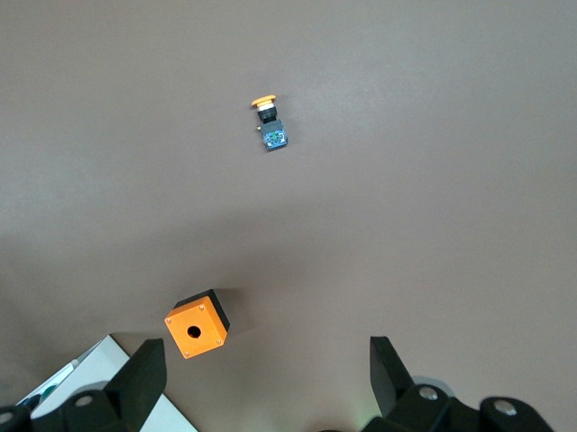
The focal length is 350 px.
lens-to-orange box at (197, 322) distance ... 550 millimetres
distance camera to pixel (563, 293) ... 598 millimetres
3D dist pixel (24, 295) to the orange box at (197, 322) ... 331 millimetres
